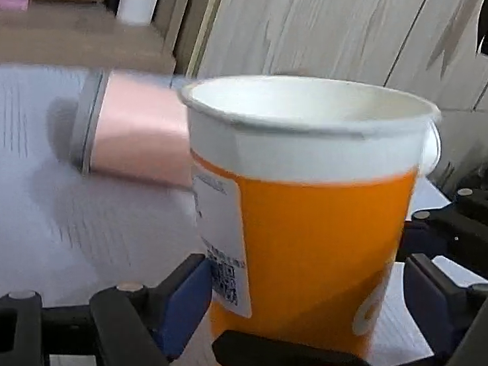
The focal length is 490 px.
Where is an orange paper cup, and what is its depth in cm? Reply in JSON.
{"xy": [303, 177], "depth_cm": 12.4}
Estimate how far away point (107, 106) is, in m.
0.268
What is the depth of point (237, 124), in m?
0.123
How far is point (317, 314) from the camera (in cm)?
13.9
